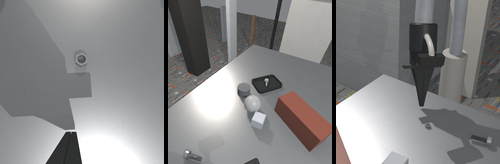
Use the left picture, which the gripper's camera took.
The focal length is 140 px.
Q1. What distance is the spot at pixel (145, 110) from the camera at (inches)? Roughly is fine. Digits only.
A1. 6

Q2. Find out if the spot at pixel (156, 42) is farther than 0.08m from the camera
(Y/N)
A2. Y.

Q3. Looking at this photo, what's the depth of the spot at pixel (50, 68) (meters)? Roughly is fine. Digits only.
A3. 0.16

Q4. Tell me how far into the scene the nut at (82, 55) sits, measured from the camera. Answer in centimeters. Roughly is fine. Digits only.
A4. 16

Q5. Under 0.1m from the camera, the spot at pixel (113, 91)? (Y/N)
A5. N.

